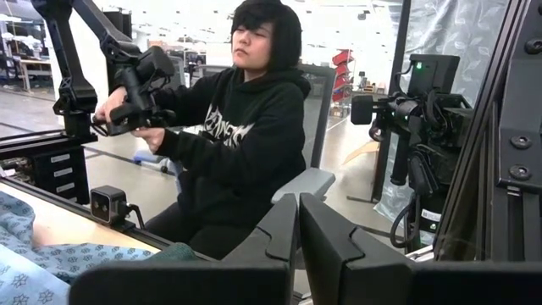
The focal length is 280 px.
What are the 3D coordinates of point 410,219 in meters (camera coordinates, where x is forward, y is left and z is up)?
(0.477, -0.239, -0.113)

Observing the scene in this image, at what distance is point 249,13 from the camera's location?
0.662 m

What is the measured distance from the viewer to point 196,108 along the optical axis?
782mm

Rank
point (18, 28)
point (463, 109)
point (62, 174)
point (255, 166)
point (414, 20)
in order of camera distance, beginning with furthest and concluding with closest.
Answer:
point (18, 28) → point (414, 20) → point (62, 174) → point (255, 166) → point (463, 109)

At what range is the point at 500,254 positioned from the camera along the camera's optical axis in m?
0.139

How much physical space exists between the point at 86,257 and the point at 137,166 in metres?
2.731

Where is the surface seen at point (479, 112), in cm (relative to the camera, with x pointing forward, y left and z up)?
(20.4, -15.5, 3.2)

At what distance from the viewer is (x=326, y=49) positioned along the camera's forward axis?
3.408 m

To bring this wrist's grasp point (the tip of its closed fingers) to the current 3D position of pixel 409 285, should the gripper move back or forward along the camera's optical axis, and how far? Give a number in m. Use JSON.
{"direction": "back", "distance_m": 0.074}

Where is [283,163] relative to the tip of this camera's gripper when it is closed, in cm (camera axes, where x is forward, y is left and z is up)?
(55.5, -1.4, -0.3)

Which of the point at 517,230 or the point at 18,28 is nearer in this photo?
the point at 517,230

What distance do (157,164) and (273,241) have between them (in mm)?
3094

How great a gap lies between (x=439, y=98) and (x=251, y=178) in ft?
1.320

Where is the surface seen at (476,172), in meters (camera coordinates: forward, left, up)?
(0.204, -0.153, -0.013)

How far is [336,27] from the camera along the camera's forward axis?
331.8 centimetres

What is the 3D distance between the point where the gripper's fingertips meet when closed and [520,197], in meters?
0.131

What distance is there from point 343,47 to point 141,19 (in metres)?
2.491

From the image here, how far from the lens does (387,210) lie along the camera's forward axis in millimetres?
2141

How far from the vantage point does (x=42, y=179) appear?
685 mm

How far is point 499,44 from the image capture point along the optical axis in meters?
0.195

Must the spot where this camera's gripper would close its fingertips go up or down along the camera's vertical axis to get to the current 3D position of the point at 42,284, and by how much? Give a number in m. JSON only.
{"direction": "down", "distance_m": 0.085}

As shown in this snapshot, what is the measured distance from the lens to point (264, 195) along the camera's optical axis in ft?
2.156

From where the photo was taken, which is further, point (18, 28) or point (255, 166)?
point (18, 28)

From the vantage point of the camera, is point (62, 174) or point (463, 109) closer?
point (463, 109)

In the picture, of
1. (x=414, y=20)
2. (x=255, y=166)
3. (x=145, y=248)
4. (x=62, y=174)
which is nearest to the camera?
(x=145, y=248)

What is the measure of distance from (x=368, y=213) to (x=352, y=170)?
86.1 centimetres

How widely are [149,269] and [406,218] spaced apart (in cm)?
53.0
